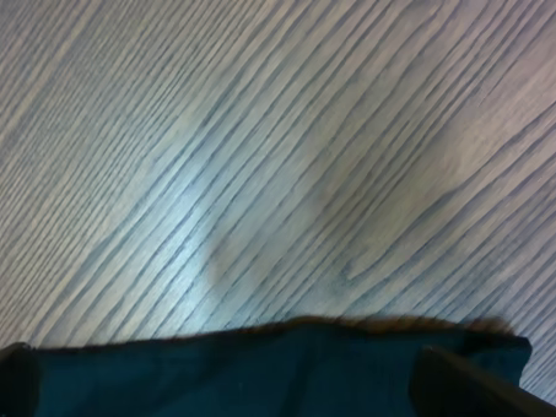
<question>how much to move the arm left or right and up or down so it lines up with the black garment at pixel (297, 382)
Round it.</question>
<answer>right by 0.04 meters and down by 0.11 meters</answer>
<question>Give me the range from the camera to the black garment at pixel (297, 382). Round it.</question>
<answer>~0.23 meters</answer>
